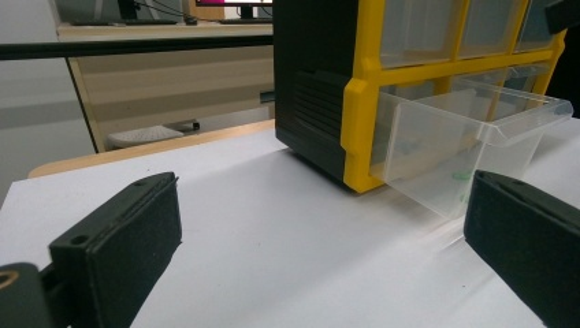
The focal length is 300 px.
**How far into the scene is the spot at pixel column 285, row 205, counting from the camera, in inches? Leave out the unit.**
11.3

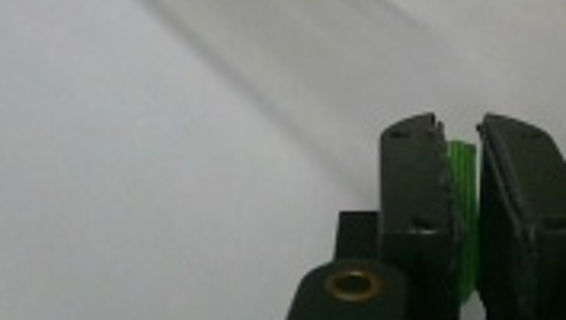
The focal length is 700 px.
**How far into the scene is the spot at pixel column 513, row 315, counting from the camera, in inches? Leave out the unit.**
3.1

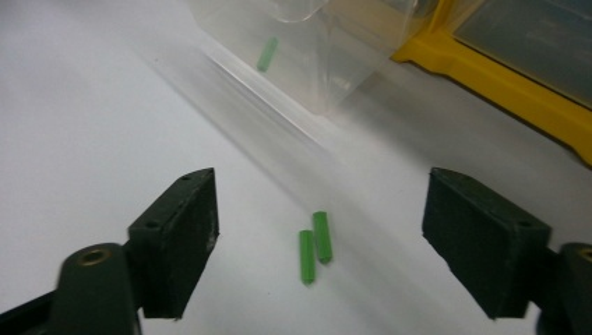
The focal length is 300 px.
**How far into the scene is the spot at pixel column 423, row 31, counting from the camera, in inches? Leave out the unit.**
7.2

